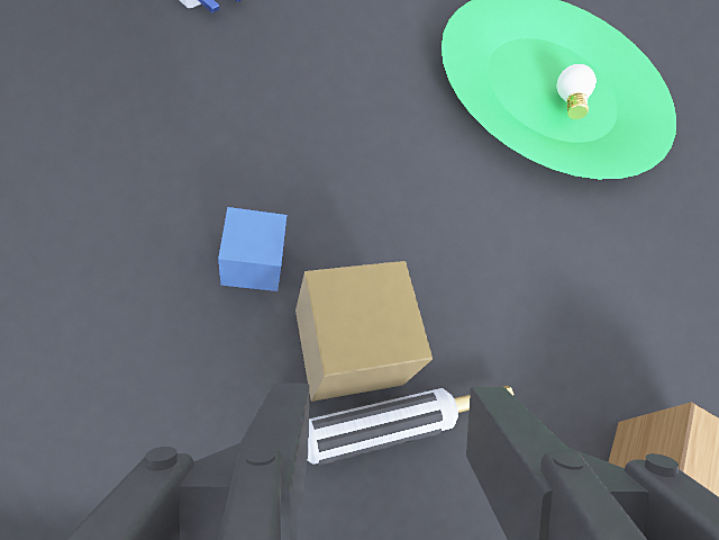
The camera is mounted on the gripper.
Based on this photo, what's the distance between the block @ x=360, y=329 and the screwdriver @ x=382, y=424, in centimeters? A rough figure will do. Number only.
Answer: 5
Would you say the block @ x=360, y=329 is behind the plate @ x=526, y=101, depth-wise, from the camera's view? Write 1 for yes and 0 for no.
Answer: 0
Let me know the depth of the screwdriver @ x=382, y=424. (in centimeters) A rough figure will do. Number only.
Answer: 23
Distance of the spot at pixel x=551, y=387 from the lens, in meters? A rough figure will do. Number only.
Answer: 0.27
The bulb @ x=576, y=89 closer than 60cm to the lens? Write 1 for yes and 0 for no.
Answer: 1
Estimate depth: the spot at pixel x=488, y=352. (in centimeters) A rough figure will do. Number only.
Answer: 28
